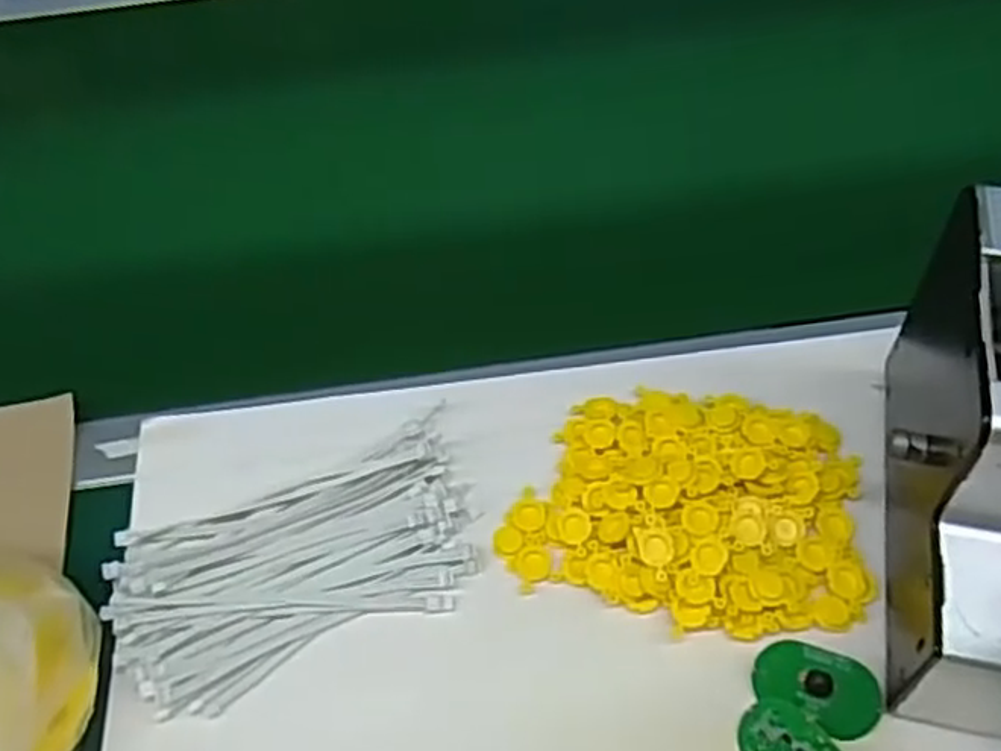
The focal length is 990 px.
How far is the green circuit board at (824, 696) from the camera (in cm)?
42.5
